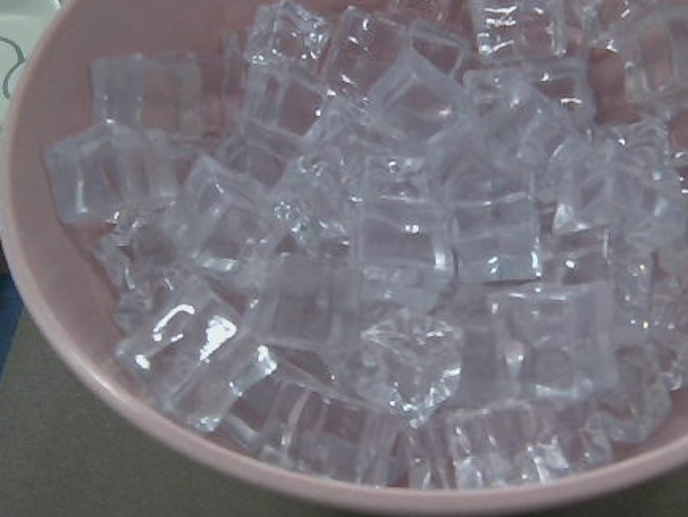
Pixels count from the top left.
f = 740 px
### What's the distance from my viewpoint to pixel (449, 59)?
23.0 cm

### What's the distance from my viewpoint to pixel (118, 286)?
17.5 cm

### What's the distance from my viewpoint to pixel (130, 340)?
15.9 cm

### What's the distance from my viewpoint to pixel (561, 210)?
18.9 cm

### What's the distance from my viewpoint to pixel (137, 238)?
18.4 cm

